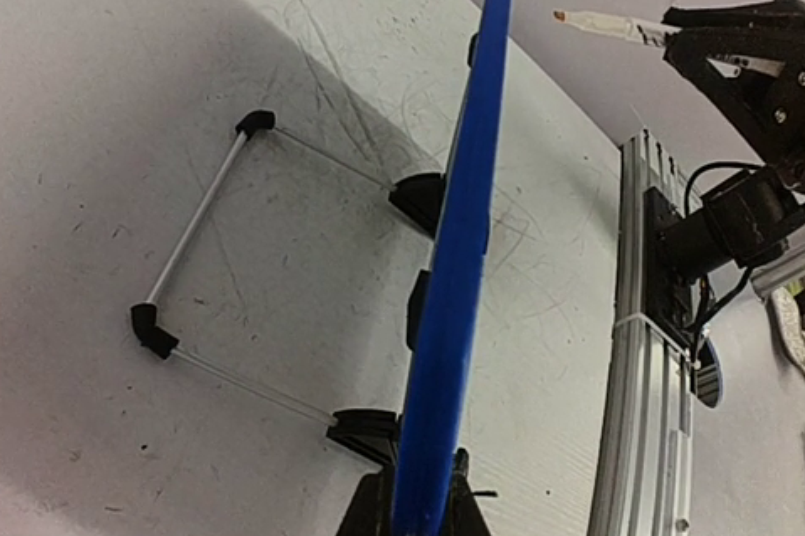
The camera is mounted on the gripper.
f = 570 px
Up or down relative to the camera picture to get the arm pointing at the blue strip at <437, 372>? Up, as the camera sees it.
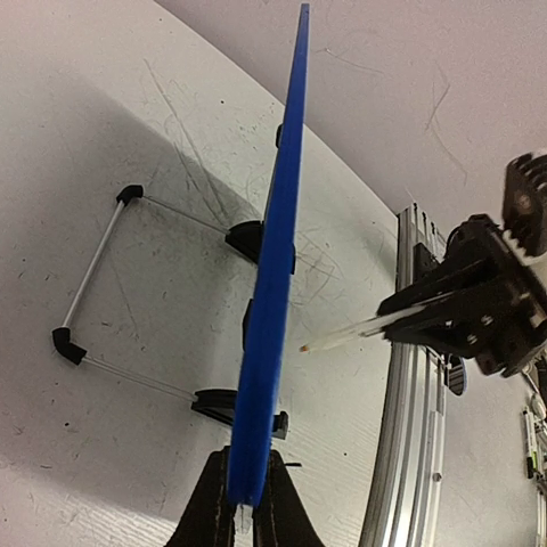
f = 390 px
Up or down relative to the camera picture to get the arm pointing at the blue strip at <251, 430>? Up, as the camera sees it.
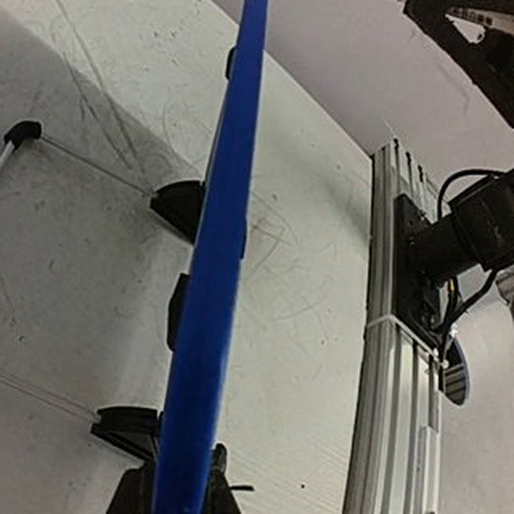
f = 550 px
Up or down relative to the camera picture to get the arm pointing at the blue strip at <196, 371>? Up, as the camera sees it.
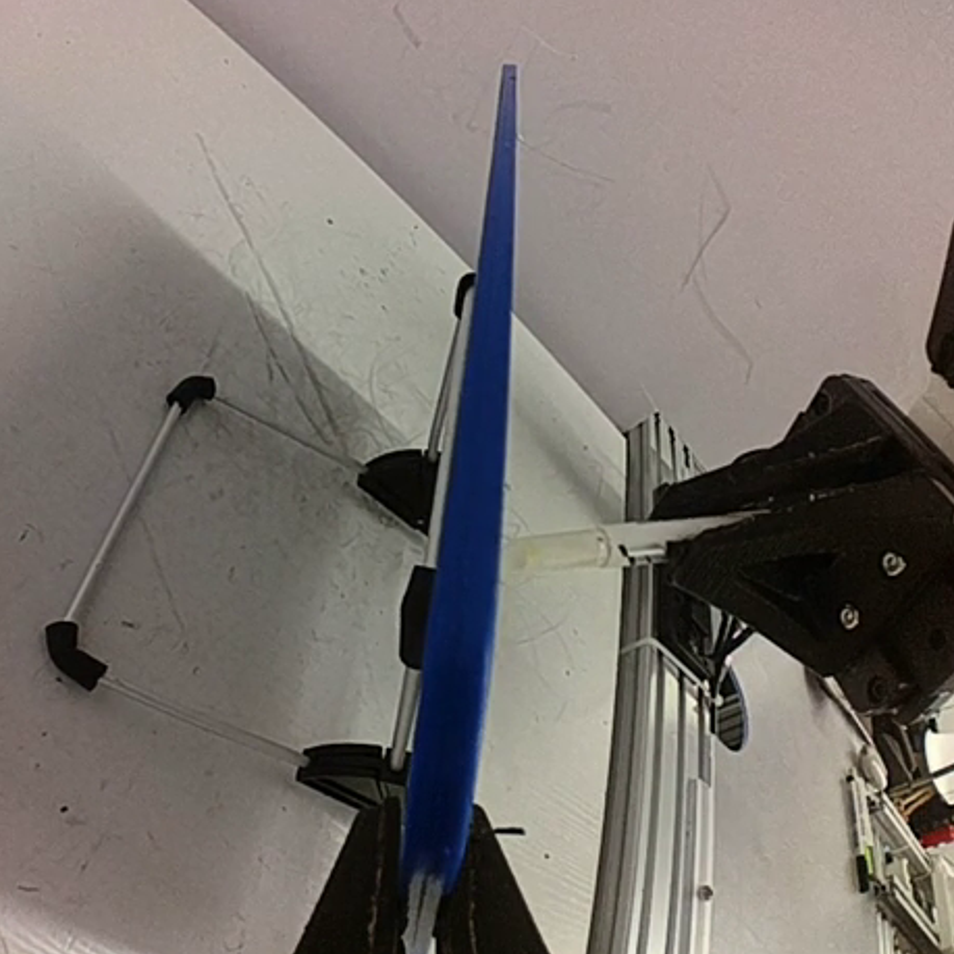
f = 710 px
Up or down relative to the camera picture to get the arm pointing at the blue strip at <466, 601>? Up, as the camera sees it.
